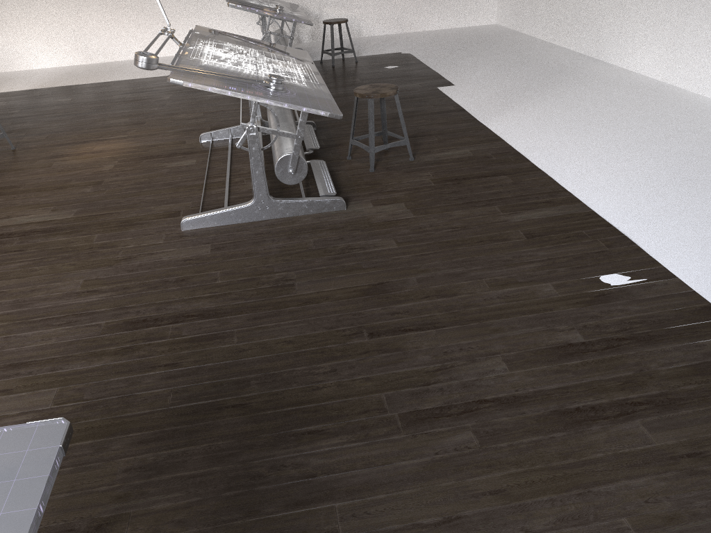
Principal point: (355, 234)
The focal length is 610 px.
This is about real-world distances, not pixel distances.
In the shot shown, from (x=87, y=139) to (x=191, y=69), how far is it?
2675 millimetres

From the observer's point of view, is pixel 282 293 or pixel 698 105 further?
pixel 698 105

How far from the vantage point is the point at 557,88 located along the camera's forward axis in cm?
593

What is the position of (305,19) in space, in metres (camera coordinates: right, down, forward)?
(-0.56, -2.38, 6.80)

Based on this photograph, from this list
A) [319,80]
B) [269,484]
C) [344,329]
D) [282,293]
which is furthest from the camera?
[319,80]

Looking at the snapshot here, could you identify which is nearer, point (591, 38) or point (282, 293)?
point (282, 293)

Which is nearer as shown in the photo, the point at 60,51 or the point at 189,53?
the point at 189,53

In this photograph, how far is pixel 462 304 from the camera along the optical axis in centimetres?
272

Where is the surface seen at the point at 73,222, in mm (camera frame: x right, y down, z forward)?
(-1758, -75, 3830)

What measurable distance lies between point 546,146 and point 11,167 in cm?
415

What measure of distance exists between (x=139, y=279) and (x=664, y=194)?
2.98 meters

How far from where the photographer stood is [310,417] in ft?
7.05

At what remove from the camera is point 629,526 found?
1689 mm

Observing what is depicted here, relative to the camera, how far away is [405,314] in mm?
2671

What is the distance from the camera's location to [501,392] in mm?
2199

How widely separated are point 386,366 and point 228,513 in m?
0.81

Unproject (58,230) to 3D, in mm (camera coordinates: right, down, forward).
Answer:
(-1805, -26, 3739)

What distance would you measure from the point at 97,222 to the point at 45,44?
6362 mm

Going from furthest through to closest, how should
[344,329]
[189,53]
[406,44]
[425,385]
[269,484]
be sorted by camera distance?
1. [406,44]
2. [189,53]
3. [344,329]
4. [425,385]
5. [269,484]

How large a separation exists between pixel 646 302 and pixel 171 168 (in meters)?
3.37

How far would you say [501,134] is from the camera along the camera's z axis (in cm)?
479

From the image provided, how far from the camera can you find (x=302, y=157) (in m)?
3.63

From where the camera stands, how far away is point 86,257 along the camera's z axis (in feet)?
11.1
